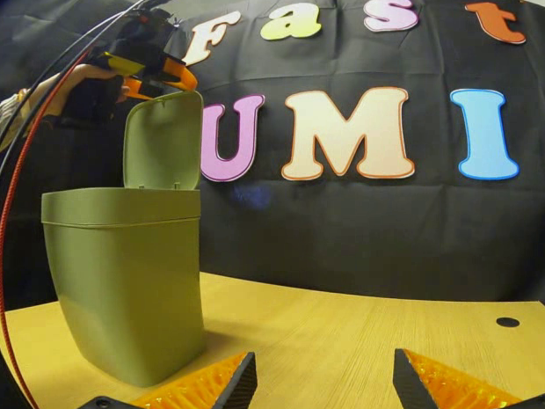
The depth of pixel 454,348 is 353 mm.
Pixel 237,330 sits 506 mm from the camera.
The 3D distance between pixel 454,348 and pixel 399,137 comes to 585 mm.
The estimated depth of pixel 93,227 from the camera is 272 mm.
